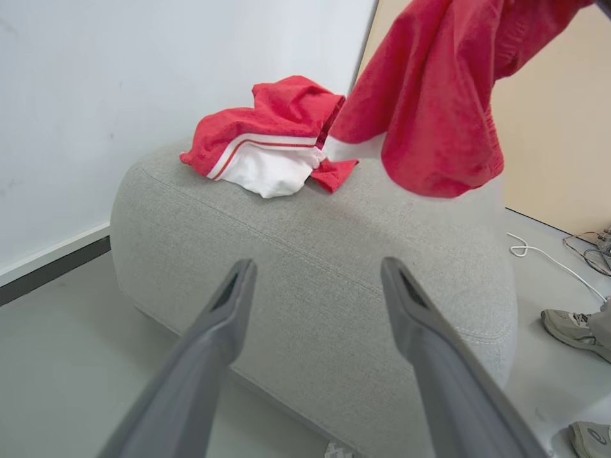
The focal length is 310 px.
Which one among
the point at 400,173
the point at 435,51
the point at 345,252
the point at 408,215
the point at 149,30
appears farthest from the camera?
the point at 149,30

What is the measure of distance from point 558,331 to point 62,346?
1.127 metres

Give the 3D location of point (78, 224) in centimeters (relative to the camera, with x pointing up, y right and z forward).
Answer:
(1.0, -45.2, 61.8)

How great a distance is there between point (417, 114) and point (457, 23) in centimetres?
6.1

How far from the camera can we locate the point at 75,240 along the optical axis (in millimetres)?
619

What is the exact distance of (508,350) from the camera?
0.321 metres

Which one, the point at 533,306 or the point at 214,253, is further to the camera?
the point at 533,306

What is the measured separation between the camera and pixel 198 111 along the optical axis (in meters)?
0.766

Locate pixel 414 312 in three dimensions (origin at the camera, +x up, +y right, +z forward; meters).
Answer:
(-0.022, 0.028, 0.079)

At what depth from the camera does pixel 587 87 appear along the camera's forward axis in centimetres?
115.0

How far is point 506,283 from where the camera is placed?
0.373m

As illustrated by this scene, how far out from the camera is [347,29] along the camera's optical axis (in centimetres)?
124.6

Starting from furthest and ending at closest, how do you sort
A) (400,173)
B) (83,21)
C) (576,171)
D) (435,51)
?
(576,171), (83,21), (400,173), (435,51)

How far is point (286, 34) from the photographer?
0.929 m

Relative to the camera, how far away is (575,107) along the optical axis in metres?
1.193

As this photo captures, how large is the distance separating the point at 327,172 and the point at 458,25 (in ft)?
0.740

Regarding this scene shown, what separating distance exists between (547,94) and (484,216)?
45.47 inches

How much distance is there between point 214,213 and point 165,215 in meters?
0.065

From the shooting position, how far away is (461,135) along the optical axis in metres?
0.219

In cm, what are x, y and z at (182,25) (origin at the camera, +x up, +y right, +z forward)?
(40.7, -24.6, 63.1)

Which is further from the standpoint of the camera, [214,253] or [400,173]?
[214,253]

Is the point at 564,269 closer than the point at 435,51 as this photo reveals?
No

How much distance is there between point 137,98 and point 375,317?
0.612m
